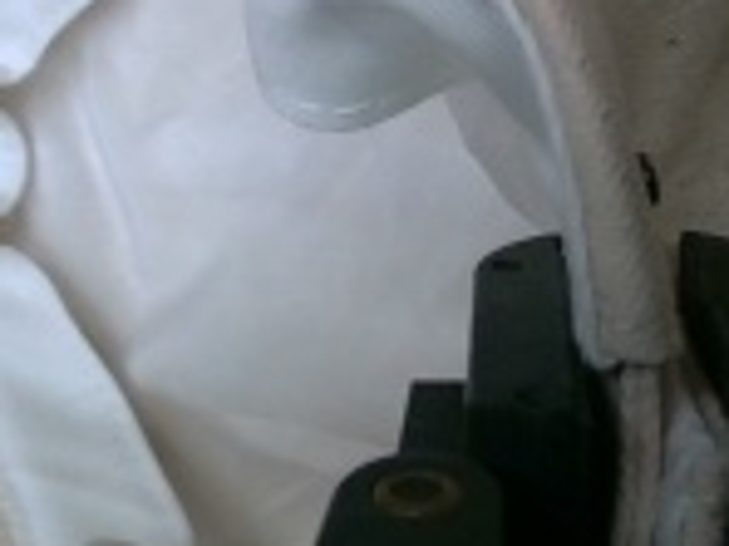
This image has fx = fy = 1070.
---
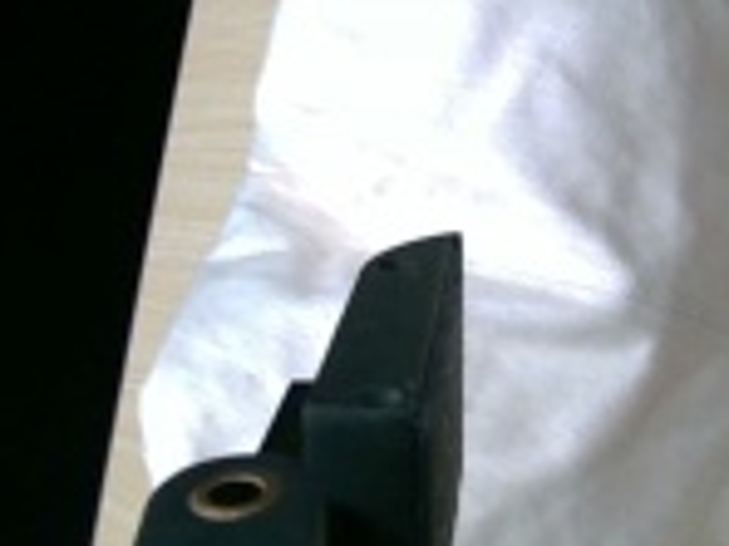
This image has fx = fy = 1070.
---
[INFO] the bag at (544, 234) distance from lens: 245 mm
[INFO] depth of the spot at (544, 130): 248 mm
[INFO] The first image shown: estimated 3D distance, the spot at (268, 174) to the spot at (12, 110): 58 mm
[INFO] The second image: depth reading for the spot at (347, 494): 76 mm
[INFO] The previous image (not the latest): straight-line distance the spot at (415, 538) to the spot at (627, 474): 22 mm
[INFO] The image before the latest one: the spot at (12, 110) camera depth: 235 mm
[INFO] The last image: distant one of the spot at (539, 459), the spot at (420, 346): the spot at (539, 459)
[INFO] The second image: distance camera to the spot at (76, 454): 1082 mm
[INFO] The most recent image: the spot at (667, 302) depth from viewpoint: 243 mm
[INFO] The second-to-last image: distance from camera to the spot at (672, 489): 80 mm
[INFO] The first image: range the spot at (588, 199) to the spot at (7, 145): 177 mm
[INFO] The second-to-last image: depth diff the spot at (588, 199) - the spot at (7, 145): -151 mm
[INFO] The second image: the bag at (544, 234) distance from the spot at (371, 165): 50 mm
